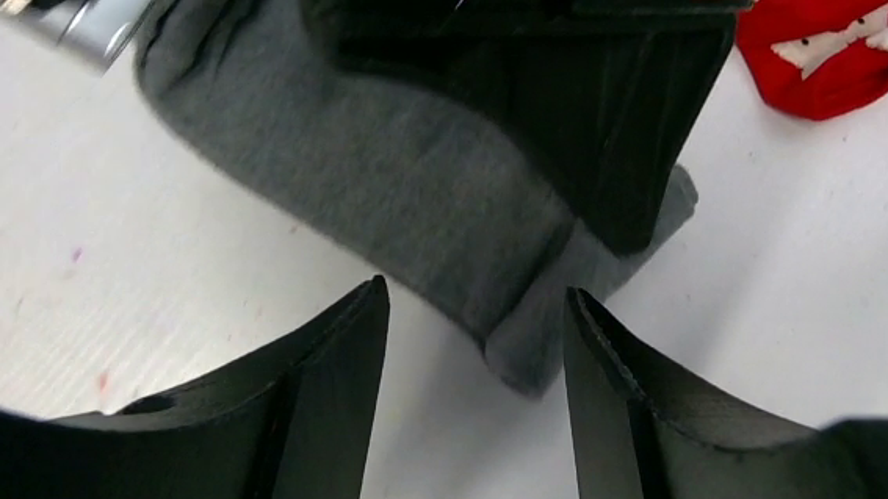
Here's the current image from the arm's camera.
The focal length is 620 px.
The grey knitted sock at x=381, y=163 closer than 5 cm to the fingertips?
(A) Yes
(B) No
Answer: B
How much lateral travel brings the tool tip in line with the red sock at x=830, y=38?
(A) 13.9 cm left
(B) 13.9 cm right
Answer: B
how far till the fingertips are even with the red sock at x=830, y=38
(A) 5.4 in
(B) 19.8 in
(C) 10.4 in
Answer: A
